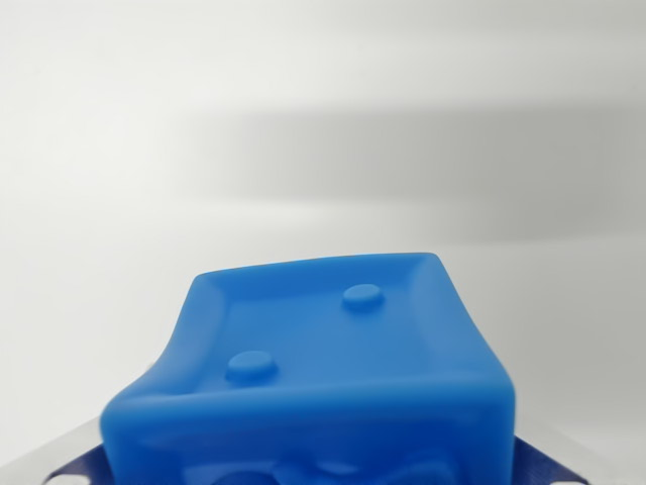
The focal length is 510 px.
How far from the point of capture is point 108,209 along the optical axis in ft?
0.878

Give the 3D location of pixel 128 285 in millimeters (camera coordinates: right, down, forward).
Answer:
(-110, 22, 280)

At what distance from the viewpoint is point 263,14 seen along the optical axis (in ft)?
0.788

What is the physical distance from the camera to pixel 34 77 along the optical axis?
0.818ft

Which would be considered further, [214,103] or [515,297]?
[515,297]

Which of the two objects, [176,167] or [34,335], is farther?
[34,335]

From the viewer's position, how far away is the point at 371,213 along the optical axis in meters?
0.266

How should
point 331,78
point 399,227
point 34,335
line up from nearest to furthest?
point 331,78 → point 399,227 → point 34,335

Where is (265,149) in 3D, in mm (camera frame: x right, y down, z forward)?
(-33, -48, 258)

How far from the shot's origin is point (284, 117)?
0.831ft

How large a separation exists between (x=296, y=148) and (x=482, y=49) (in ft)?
0.330

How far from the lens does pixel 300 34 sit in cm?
24.2

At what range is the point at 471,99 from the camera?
25.0 centimetres

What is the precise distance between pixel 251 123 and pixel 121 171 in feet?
0.235

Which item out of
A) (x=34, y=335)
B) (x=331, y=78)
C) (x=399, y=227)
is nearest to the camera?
(x=331, y=78)

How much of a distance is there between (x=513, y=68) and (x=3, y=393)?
0.331 metres

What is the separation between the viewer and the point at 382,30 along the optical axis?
241mm

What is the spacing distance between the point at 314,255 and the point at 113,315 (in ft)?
0.384

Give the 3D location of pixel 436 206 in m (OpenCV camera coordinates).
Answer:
(0.055, -0.019, 0.265)

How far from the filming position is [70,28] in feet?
0.797

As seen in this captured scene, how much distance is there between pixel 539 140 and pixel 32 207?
0.261 meters
